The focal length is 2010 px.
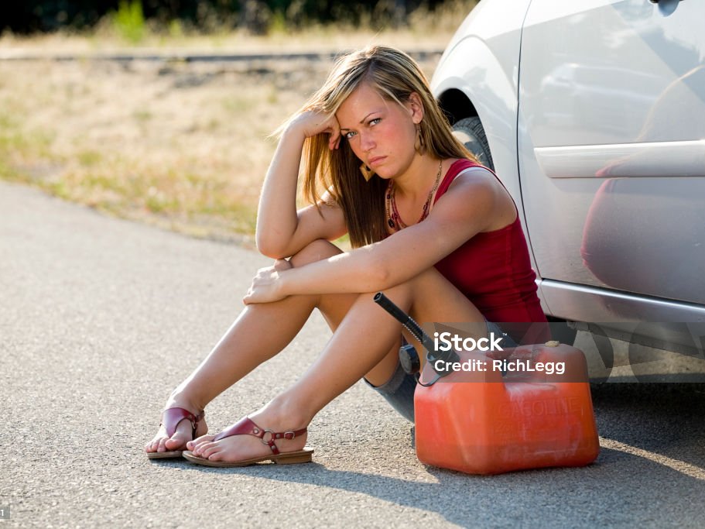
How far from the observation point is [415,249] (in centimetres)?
564

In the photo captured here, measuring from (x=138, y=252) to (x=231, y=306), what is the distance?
2.73m

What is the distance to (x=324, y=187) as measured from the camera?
267 inches

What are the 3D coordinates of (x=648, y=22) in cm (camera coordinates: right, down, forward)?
(81, -66, 548)

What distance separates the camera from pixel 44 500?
16.8 feet

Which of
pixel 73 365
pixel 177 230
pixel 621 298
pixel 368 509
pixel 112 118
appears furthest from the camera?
pixel 112 118

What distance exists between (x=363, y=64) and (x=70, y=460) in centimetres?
147

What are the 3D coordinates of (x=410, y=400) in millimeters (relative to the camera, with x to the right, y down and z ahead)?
(182, 424, 6274)

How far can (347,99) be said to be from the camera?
607 cm

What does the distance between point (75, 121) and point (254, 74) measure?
8.82 ft

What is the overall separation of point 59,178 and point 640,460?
13.1 m

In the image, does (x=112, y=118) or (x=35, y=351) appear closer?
(x=35, y=351)

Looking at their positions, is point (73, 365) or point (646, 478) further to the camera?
point (73, 365)

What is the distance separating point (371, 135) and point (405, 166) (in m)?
0.17

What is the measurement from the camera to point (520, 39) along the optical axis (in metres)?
6.67

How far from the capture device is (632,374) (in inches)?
310

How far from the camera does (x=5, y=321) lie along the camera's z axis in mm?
9096

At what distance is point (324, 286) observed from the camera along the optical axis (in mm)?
5886

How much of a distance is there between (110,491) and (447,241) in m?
1.21

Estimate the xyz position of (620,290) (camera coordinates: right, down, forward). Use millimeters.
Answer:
(801, 79, 5999)

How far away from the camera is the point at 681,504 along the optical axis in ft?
16.4

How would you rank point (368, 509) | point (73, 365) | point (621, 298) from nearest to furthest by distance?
1. point (368, 509)
2. point (621, 298)
3. point (73, 365)

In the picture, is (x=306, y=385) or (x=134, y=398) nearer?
(x=306, y=385)
